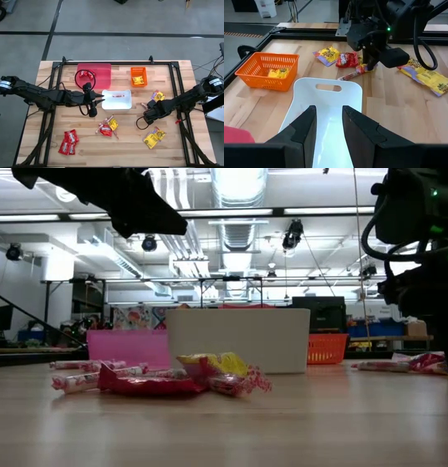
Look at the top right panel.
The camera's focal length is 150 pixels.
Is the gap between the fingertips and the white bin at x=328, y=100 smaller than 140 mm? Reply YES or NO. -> NO
